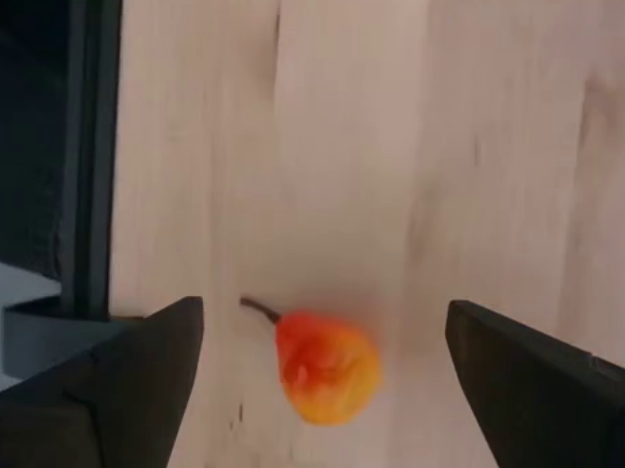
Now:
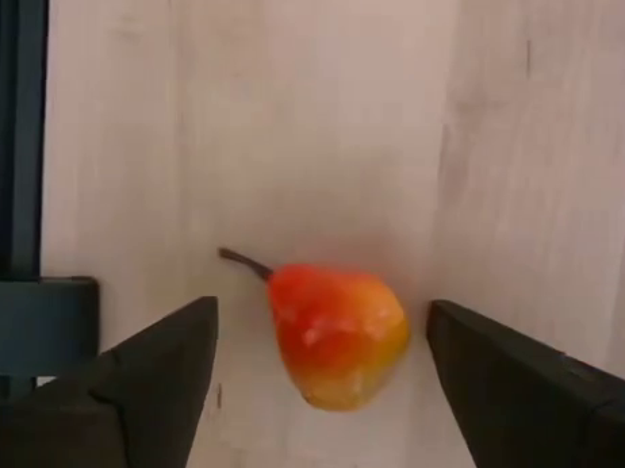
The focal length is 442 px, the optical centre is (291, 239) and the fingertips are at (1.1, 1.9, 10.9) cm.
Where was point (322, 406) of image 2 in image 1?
[313, 421]
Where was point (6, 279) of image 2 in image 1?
[85, 319]
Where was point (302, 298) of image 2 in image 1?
[301, 336]
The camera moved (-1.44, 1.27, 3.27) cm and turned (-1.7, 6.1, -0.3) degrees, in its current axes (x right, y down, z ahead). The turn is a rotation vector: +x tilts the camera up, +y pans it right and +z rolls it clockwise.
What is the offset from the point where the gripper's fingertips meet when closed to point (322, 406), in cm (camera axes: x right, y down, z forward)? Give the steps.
In image 1: (313, 421)
Lens distortion: small
Without the rotation = (313, 421) rotated by (1.7, -6.1, 0.3) degrees = (265, 406)
Parallax in x = 265 − 322 = -57 px
Pixels from centre = 265 − 291 = -26 px
Depth = (focal length × move right − pixels from centre × move ahead) ÷ parallax = (442 × (-1.44) − (-26) × 3.27) ÷ (-57) = (-636.48 − (-85.02)) ÷ (-57) = -551.46 ÷ (-57) = 9.7 cm
Right of the camera = (x − centre x) × depth ÷ focal length = (322 − 291) × 9.7 ÷ 442 = 0.7 cm
Down from the camera = (y − centre y) × depth ÷ focal length = (406 − 239) × 9.7 ÷ 442 = 3.7 cm
From the fingertips = (right, down, depth) − fingertips = (0.7, 3.7, 9.7) − (1.1, 1.9, 10.9) = (-0.4, 1.8, -1.2) cm
Would closing now pinch that exact spot? maybe
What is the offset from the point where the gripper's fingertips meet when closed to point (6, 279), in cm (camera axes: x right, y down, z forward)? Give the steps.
In image 1: (85, 319)
Lens distortion: small
Without the rotation = (85, 319) rotated by (1.7, -6.1, 0.3) degrees = (25, 309)
Parallax in y = 309 − 279 = 30 px
Pixels from centre = 309 − 239 = 70 px
Depth = (focal length × move down − pixels from centre × move ahead) ÷ parallax = (442 × 1.27 − 70 × 3.27) ÷ 30 = (561.34 − 228.9) ÷ 30 = 332.44 ÷ 30 = 11.1 cm
Right of the camera = (x − centre x) × depth ÷ focal length = (6 − 291) × 11.1 ÷ 442 = -7.2 cm
Down from the camera = (y − centre y) × depth ÷ focal length = (279 − 239) × 11.1 ÷ 442 = 1.0 cm
From the fingertips = (right, down, depth) − fingertips = (-7.2, 1.0, 11.1) − (1.1, 1.9, 10.9) = (-8.3, -0.9, 0.2) cm
Would closing now pinch that exact spot? no
